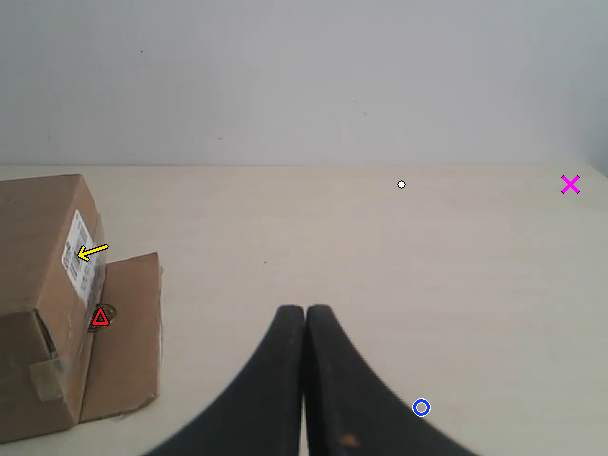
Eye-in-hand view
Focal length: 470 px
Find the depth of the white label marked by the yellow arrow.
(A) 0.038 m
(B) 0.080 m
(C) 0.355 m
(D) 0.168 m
(C)
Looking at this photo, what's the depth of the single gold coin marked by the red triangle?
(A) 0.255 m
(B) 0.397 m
(B)
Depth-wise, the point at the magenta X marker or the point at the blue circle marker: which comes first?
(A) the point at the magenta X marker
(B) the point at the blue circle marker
(B)
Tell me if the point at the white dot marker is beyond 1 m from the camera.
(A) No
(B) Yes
(A)
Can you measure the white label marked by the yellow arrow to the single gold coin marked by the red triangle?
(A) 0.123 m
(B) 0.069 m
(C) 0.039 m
(B)
